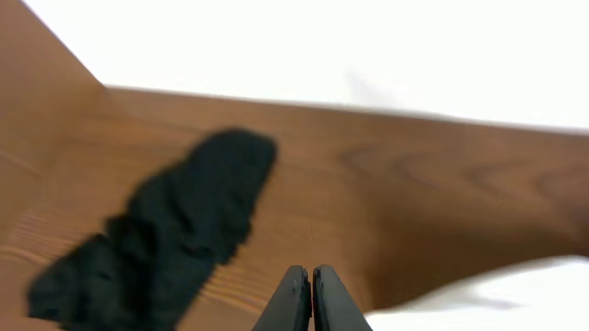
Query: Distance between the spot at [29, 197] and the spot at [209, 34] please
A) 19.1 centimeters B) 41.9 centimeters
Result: B)
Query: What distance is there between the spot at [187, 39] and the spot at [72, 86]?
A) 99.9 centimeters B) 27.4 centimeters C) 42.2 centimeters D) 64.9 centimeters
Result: B)
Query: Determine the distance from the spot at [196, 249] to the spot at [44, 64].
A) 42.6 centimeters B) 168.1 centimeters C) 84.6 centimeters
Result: A)
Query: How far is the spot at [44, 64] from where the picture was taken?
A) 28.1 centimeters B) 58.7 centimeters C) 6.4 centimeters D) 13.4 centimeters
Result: B)
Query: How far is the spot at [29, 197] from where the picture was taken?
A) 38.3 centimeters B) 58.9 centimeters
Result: B)
